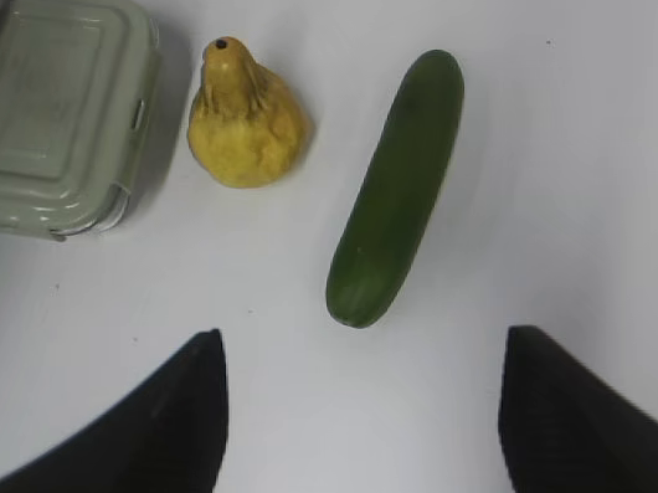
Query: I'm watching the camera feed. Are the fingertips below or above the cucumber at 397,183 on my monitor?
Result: Below.
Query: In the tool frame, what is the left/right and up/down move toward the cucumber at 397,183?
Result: 2.3 cm to the right and 3.7 cm down.
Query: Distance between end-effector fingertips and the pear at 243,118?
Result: 23.7 cm.
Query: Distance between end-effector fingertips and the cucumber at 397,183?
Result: 23.1 cm.
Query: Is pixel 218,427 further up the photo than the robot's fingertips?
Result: No.
